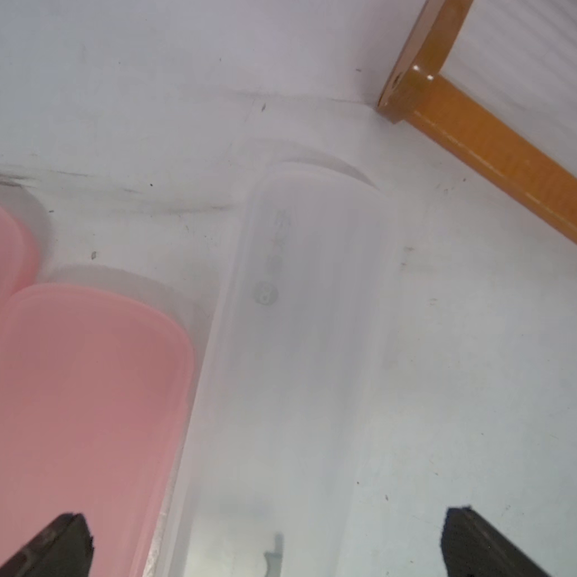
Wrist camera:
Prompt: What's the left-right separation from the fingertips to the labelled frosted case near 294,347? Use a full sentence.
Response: The lateral offset of the labelled frosted case near 294,347 from the gripper fingertips is 1.9 cm right.

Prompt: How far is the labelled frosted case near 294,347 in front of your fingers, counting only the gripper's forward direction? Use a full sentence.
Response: Projected onto the approach axis, the distance from the fingertips to the labelled frosted case near 294,347 comes to 8.3 cm.

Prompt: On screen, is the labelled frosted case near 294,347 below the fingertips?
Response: No.

